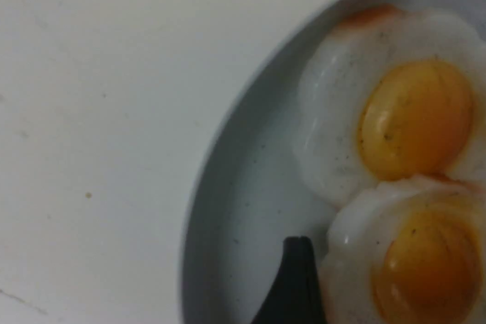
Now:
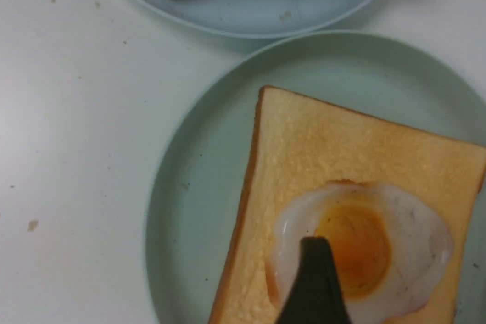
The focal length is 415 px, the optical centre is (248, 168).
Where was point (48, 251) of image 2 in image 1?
out of view
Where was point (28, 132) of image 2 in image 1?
out of view
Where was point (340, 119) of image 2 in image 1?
out of view
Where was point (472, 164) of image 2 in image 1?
out of view
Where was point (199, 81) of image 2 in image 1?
out of view
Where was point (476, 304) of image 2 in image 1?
out of view
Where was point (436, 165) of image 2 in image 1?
out of view
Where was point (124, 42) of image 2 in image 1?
out of view
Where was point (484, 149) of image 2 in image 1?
out of view
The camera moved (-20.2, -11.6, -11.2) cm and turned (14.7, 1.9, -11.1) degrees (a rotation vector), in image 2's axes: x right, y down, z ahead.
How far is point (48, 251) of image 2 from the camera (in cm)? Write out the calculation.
In image 1: out of view, so can't triangulate
Estimated depth ≈ 18.1 cm
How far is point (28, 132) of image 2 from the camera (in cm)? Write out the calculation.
In image 1: out of view, so can't triangulate
Estimated depth ≈ 18.0 cm
